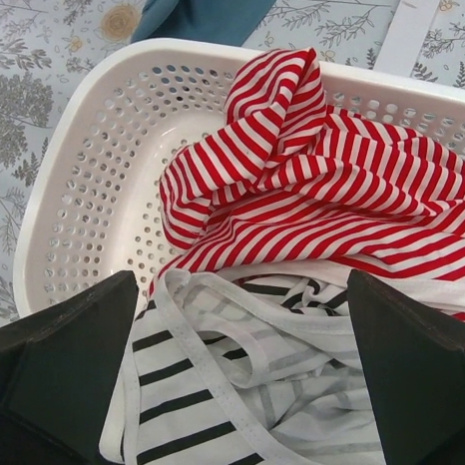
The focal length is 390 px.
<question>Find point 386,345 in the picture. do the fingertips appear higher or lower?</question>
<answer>In the picture, the fingertips appear higher than point 386,345.</answer>
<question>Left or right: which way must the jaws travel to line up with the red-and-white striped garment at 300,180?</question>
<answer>I'm going with right.</answer>
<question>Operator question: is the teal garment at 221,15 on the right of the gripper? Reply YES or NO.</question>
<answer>NO.</answer>
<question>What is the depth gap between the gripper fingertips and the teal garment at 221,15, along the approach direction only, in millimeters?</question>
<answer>302 mm ahead.</answer>
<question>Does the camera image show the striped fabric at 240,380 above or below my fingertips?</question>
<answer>The striped fabric at 240,380 appears below the fingertips in the camera image.</answer>
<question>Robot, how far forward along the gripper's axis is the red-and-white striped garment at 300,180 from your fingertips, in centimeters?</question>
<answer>Estimated 8.8 cm.</answer>
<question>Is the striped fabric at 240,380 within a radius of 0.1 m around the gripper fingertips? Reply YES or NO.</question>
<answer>YES.</answer>
